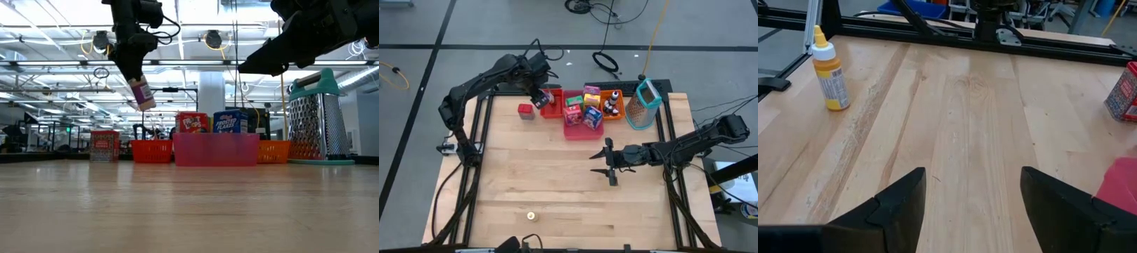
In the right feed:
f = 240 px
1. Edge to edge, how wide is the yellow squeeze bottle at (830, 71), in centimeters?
About 3.5 cm, judging by the image.
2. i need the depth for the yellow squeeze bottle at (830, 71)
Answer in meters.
It's about 0.322 m away.
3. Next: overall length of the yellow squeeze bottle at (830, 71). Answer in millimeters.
around 118 mm
